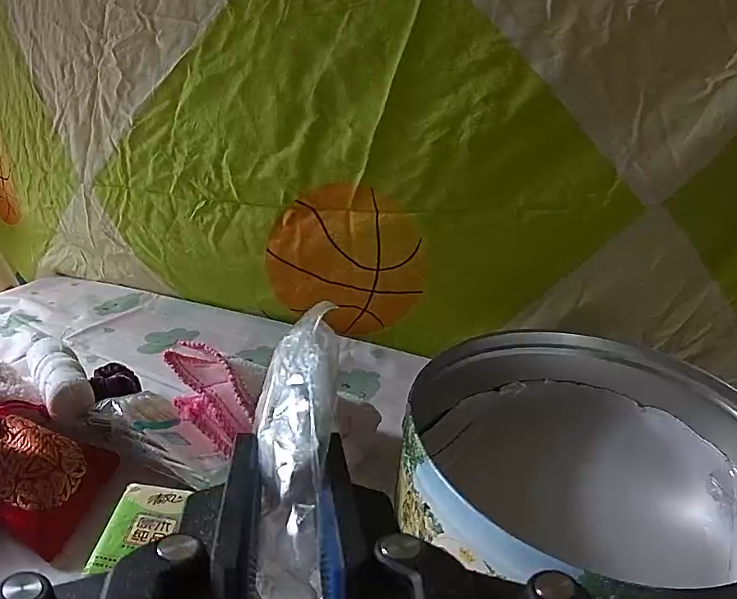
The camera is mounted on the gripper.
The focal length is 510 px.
How far does the camera sit from point <502, 558>?
=> I'd estimate 17 cm.
Camera distance of point <481, 256>?
=> About 40 cm.
What's the distance from my viewpoint to point <505, 78>?
=> Its depth is about 34 cm.
Give the depth of point <486, 19> relative to the camera.
=> 33 cm from the camera.
Which is more close to camera, point <654, 281> or point <62, 51>?
=> point <654, 281>
Give an estimate of the distance between point <654, 281> and point <357, 458>.
=> My estimate is 28 cm.
How far are point <486, 19> and point <502, 558> from each other?
=> Somewhere around 34 cm.
